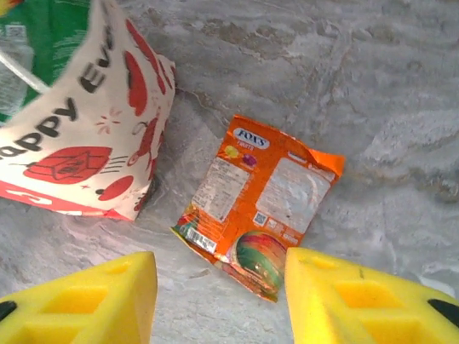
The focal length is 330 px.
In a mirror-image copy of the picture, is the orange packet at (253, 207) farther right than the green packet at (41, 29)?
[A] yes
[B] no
[B] no
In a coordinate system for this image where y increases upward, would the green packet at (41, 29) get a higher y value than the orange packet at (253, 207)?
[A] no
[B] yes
[B] yes
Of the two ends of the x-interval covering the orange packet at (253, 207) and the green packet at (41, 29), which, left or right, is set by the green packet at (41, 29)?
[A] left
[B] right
[A] left
